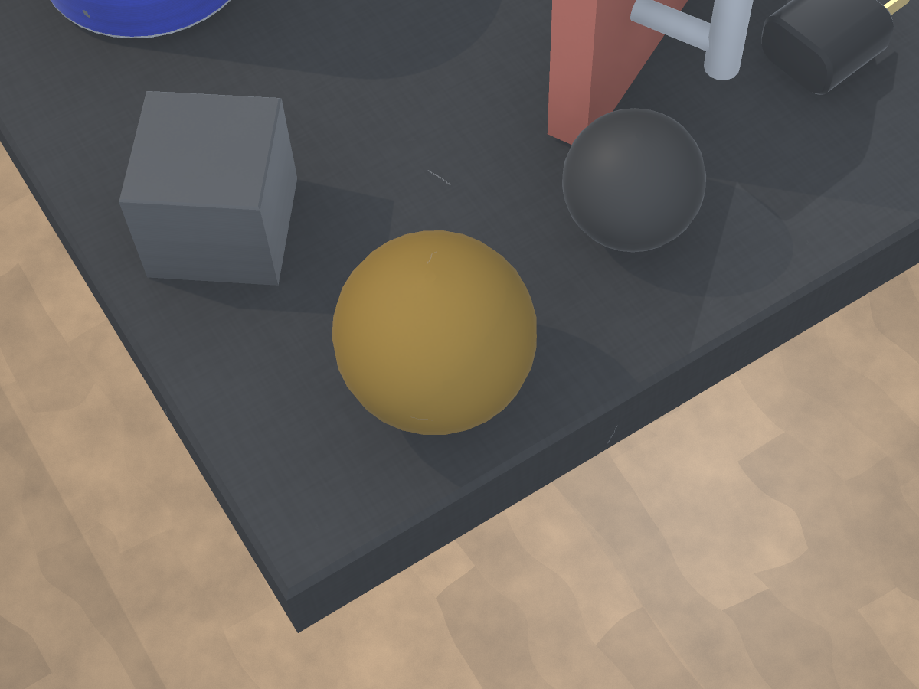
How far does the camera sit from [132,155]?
1.438ft

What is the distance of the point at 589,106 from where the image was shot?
1.519ft

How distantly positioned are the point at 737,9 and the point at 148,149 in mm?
174

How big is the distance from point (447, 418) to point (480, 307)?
32mm

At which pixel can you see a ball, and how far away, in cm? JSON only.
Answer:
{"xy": [434, 332], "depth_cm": 39.1}

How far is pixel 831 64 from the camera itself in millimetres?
479

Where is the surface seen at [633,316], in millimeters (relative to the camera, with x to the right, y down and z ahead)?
(52, -8, 454)

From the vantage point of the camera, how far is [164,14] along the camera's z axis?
502 mm

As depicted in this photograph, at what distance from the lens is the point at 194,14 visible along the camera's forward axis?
1.668 ft

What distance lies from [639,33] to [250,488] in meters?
0.188

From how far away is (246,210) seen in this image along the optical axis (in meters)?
0.429

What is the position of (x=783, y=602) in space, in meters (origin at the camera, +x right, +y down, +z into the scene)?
(0.288, 0.230, 1.345)

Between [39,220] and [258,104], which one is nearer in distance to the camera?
[258,104]

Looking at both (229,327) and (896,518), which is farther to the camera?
(896,518)

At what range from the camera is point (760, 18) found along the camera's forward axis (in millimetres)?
512

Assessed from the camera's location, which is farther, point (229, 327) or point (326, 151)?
point (326, 151)

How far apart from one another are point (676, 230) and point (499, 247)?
5.6 cm

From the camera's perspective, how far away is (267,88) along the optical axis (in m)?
0.503
